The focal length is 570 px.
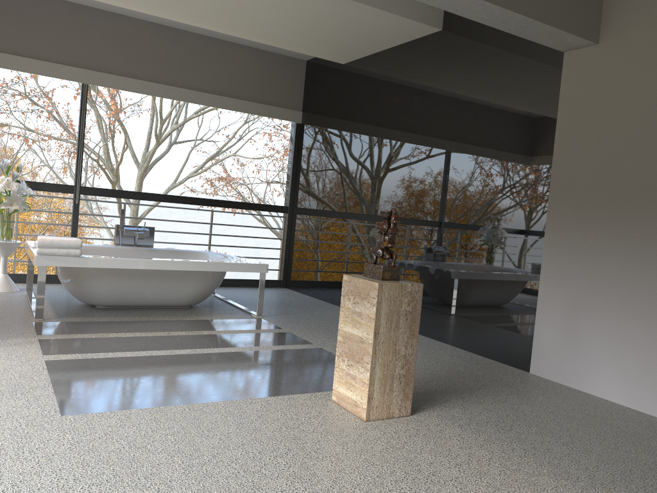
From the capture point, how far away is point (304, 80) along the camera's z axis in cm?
745

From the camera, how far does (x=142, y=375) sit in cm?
324

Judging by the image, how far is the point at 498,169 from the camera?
451 centimetres

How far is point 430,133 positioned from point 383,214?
250 centimetres

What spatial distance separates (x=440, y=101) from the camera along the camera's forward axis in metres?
5.15

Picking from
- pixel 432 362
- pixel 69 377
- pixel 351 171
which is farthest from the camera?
pixel 351 171

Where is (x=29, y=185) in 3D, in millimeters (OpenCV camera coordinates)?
(-3135, -582, 5959)

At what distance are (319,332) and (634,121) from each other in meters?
2.86

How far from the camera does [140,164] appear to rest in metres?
18.9

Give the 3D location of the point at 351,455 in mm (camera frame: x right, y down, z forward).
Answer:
(97, 910, 2412)

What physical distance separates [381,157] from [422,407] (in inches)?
129

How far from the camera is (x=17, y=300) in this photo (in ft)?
16.7

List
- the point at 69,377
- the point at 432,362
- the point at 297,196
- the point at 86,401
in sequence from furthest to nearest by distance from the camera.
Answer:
the point at 297,196 > the point at 432,362 > the point at 69,377 > the point at 86,401

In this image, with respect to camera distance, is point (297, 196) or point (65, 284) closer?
point (65, 284)

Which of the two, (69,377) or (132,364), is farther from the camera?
(132,364)

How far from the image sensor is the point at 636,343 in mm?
3482

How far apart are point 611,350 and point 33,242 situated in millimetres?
4887

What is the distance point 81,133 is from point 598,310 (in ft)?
17.4

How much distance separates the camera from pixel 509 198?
173 inches

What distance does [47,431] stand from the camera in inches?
93.6

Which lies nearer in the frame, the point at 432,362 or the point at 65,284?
the point at 432,362

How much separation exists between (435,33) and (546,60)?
4.53 feet

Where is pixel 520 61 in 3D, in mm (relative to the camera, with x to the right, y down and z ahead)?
(1479, -1381, 4379)
